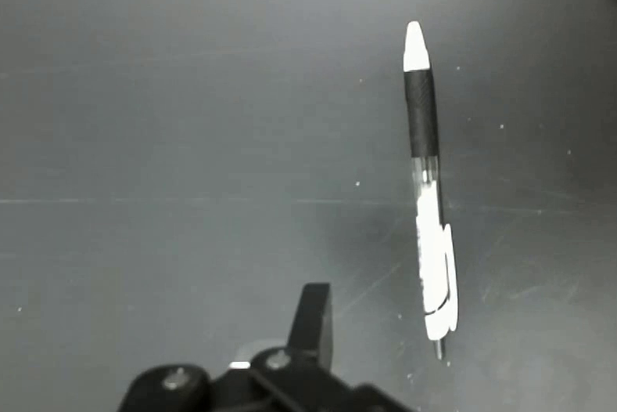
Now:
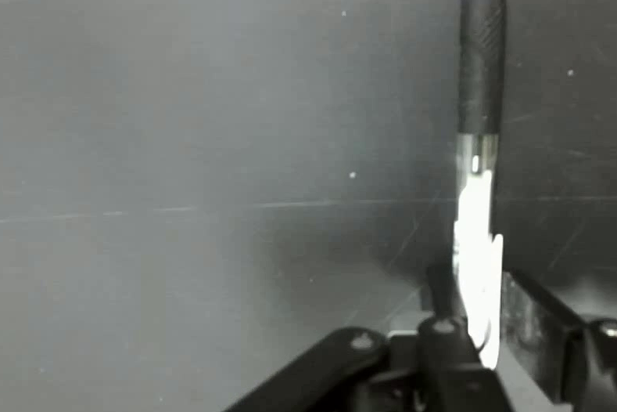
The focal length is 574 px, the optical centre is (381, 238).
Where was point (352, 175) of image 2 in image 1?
[358, 183]
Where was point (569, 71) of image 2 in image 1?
[501, 125]
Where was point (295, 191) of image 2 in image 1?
[320, 191]
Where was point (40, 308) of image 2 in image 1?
[139, 261]
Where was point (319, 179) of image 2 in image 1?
[336, 184]
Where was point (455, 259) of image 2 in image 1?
[418, 242]
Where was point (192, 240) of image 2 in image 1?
[248, 220]
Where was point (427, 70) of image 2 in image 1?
[411, 118]
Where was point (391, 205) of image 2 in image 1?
[382, 205]
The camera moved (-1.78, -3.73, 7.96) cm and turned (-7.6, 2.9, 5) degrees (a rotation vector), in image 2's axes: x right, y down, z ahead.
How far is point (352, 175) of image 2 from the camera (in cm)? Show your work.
Same point in image 1: (358, 183)
Lens distortion: small
Corrected for the turn = (358, 183) rotated by (7.6, -2.9, -5) degrees = (320, 108)
Parallax in y = 108 - 175 = -67 px
Pixels from centre = 108 - 238 = -130 px
Depth = (focal length * move down - pixels from centre * move ahead) / parallax = (574 * (-3.73) - (-130) * 7.96) / (-67) = (-2141.02 - (-1034.8)) / (-67) = -1106.22 / (-67) = 16.5 cm
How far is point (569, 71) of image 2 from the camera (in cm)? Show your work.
Same point in image 1: (501, 125)
Lens distortion: small
Corrected for the turn = (501, 125) rotated by (7.6, -2.9, -5) degrees = (461, 36)
Parallax in x = 461 - 569 = -108 px
Pixels from centre = 461 - 381 = 80 px
Depth = (focal length * move right - pixels from centre * move ahead) / parallax = (574 * (-1.78) - 80 * 7.96) / (-108) = (-1021.72 - 636.8) / (-108) = -1658.52 / (-108) = 15.4 cm
